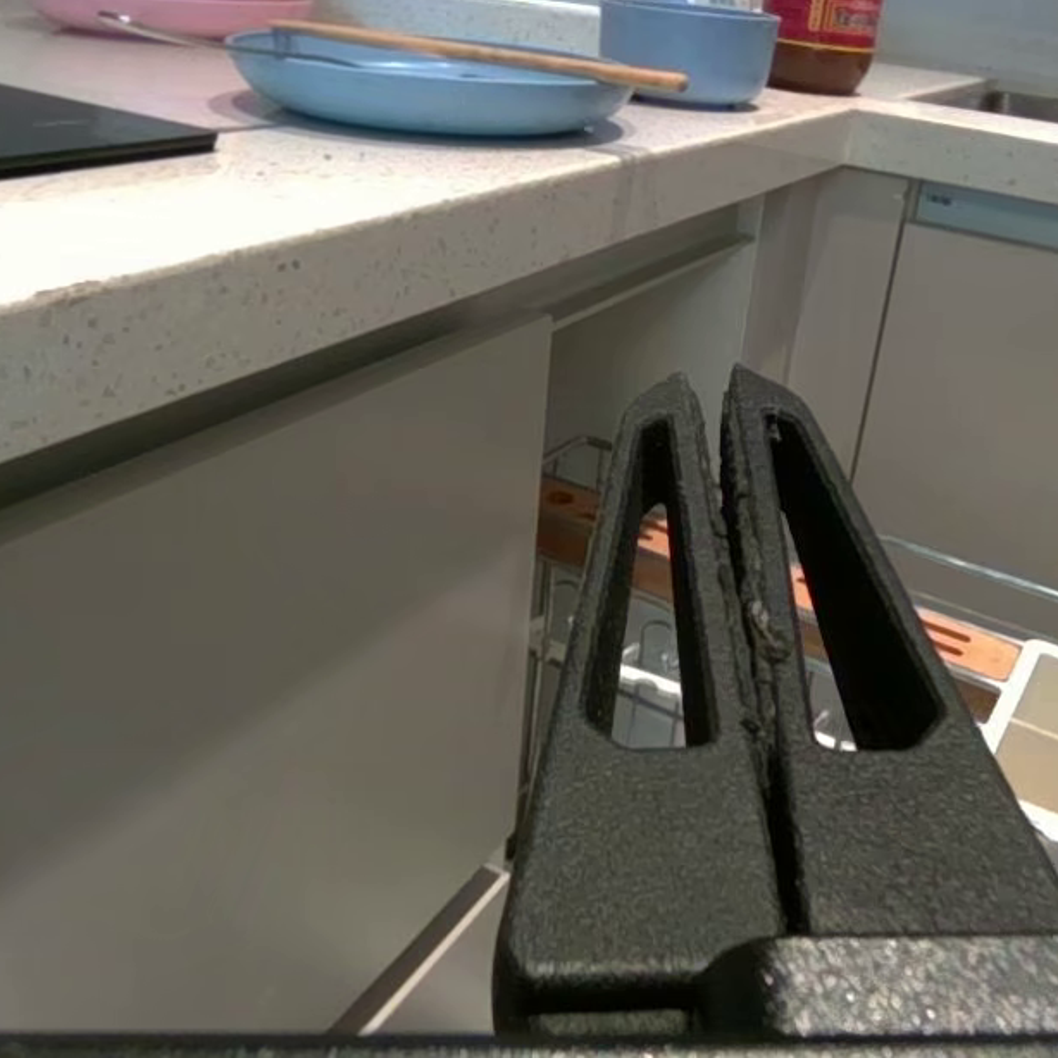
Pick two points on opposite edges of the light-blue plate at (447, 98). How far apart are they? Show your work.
True size ≈ 16.1 cm
Endpoints: (236, 66), (599, 122)
Size in the image = √((599 - 236)² + (122 - 66)²) = 367 px
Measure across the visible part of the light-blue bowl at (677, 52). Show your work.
True size ≈ 10.5 cm
Endpoints: (599, 45), (771, 62)
Size in the image = √((771 - 599)² + (62 - 45)²) = 173 px
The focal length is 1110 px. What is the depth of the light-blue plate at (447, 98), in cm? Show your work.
Distance from the camera = focal length · true size / size in the image = 1110 · 16.1 / 367 = 48.7 cm
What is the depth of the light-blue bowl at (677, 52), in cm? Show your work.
Distance from the camera = focal length · true size / size in the image = 1110 · 10.5 / 173 = 67.4 cm
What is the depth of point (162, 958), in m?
0.402
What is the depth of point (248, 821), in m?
0.426
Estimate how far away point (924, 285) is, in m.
0.797
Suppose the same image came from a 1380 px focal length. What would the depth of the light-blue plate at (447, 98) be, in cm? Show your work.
Distance from the camera = focal length · true size / size in the image = 1380 · 16.1 / 367 = 60.5 cm
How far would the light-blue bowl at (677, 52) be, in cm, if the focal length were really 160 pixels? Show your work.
Distance from the camera = focal length · true size / size in the image = 160 · 10.5 / 173 = 9.7 cm
